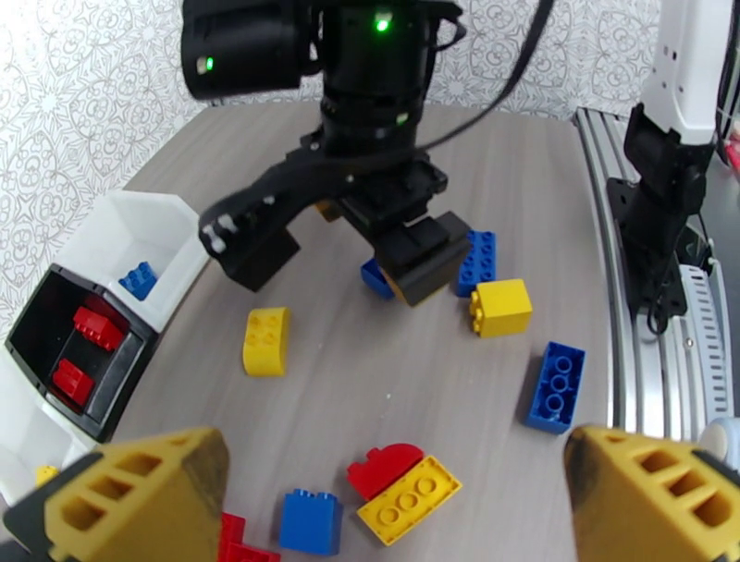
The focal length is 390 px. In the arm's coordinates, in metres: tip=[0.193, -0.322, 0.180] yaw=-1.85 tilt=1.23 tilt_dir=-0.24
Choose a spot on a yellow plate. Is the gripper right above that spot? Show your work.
Yellow plate: at (410, 498)
Going straight down, the gripper lands at: (415, 515)
Gap right in the image ≈ -0.003 m
Gap up in the image ≈ 0.012 m
Image right, in the arm's axes = (cos(yaw), sin(yaw)) = (cos(-1.85), sin(-1.85)) = (-0.276, -0.961)
Image up, in the arm's axes = (-sin(yaw), cos(yaw)) = (0.961, -0.276)
Move = gap right · image right + gap up · image up = -0.003 · (-0.276, -0.961) + 0.012 · (0.961, -0.276) = (0.012, 0.000) m
Goal = tip + move = (0.193, -0.322) + (0.012, 0.000) = (0.205, -0.322) m
Length of the move = √(0.012² + 0.000²) = 0.012 m
Lined up (within 0.02 m)? 0.012 < 0.02, so yes
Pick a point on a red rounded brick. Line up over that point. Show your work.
Red rounded brick: at (384, 468)
Going straight down, the gripper lands at: (415, 515)
Gap right in the image ≈ -0.018 m
Gap up in the image ≈ 0.029 m
Image right, in the arm's axes = (cos(yaw), sin(yaw)) = (cos(-1.85), sin(-1.85)) = (-0.276, -0.961)
Image up, in the arm's axes = (-sin(yaw), cos(yaw)) = (0.961, -0.276)
Move = gap right · image right + gap up · image up = -0.018 · (-0.276, -0.961) + 0.029 · (0.961, -0.276) = (0.033, 0.009) m
Goal = tip + move = (0.193, -0.322) + (0.033, 0.009) = (0.226, -0.313) m
Length of the move = √(0.033² + 0.009²) = 0.034 m
Already lined up (within 0.02 m)? 0.034 ≥ 0.02, so no
